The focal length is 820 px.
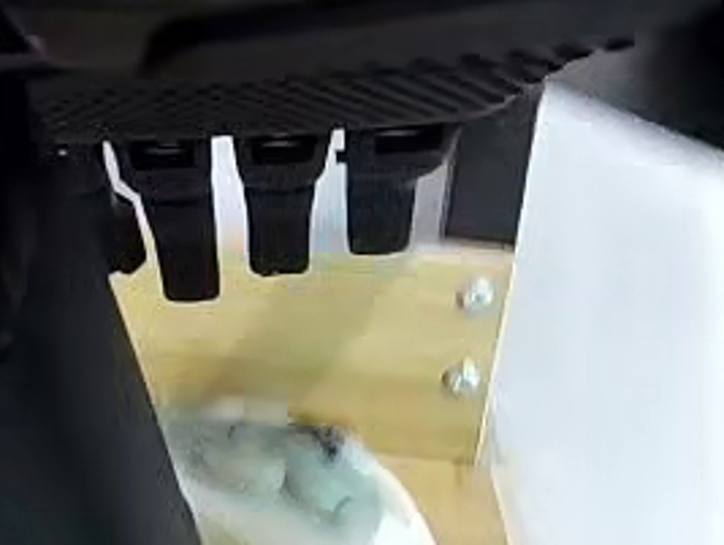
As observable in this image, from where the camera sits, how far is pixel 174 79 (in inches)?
2.56

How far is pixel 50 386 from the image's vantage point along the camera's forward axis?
0.060 metres

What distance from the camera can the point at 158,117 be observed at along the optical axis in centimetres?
7.0

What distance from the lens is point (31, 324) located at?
0.190 feet

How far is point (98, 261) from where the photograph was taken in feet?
0.216

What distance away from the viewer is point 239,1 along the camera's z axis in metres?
0.055

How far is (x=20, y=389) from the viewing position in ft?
0.189

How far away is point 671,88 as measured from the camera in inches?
2.86

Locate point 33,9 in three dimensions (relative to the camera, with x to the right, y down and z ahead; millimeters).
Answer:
(-22, -18, 53)

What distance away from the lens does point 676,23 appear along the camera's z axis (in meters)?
0.069
